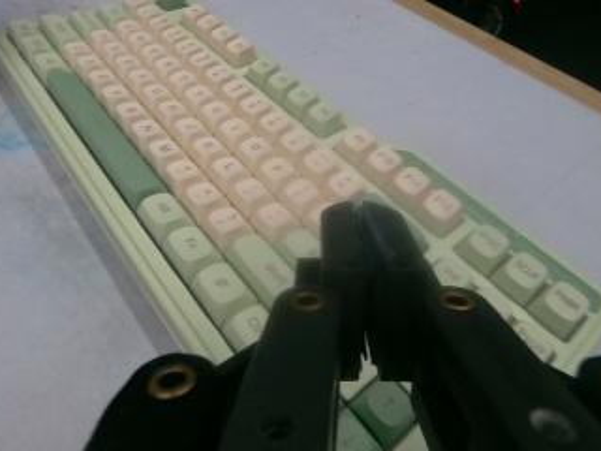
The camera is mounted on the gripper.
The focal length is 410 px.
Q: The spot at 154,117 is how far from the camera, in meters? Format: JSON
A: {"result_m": 0.229}
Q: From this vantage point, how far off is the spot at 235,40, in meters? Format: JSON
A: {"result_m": 0.270}
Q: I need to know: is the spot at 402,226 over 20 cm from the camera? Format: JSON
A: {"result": false}
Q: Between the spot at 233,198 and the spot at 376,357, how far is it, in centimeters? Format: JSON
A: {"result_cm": 12.6}
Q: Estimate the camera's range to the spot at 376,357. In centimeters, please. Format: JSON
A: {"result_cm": 8.0}
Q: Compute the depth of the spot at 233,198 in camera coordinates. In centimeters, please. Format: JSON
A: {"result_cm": 19.1}
